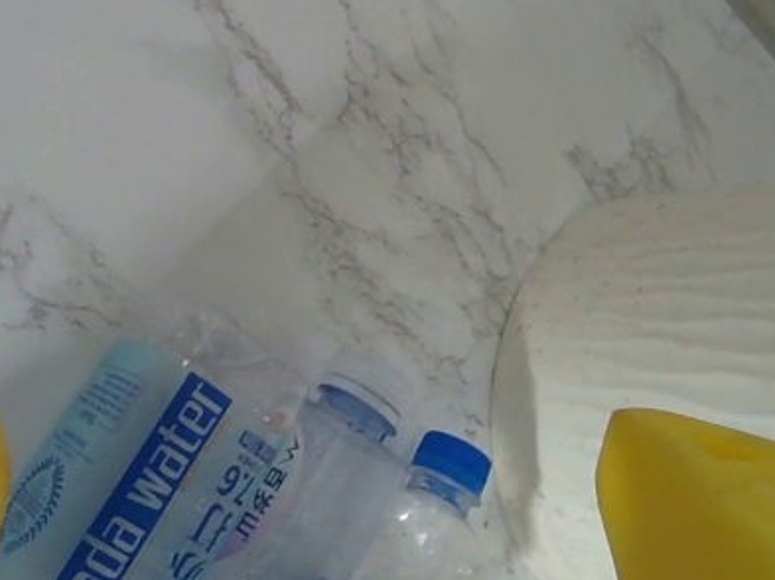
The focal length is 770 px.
Query: If the blue label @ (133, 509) were picked up and set down at the blue cap @ (444, 454), which way would it have moved across the image: left or right?
Result: Right.
Query: If the gripper has to get away from the blue label, which way should it move vertically in the image, down or up?
Result: Up.
